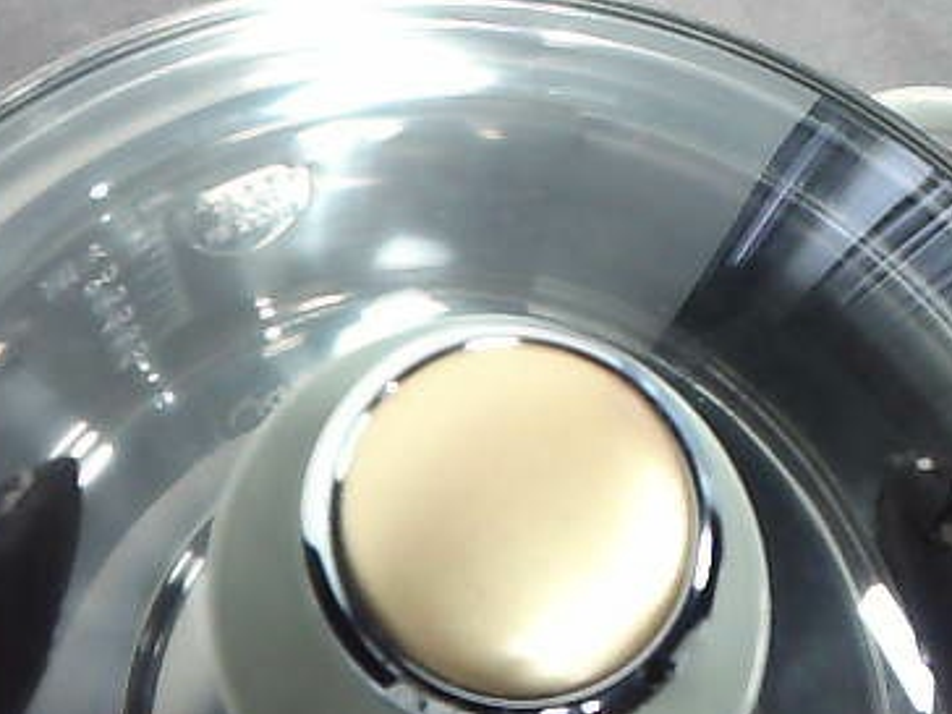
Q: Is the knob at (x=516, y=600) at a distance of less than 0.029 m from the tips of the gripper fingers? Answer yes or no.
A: yes
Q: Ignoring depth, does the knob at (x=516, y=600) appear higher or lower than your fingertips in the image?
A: lower
